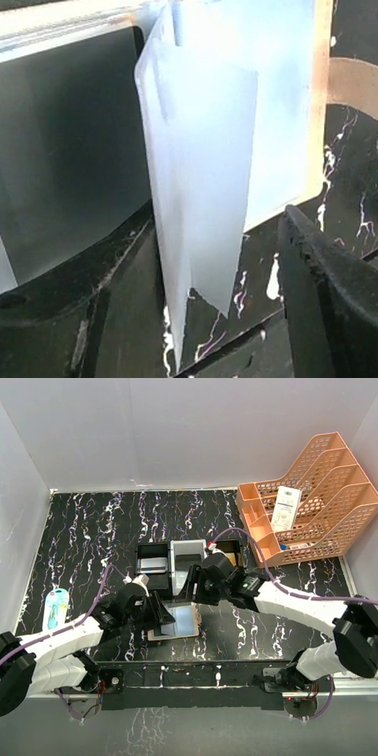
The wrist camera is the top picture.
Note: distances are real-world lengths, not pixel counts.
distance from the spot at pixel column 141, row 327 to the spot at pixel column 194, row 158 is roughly 4.6 centimetres
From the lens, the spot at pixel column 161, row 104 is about 12.7 centimetres away.
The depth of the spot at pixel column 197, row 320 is 22.6 centimetres.
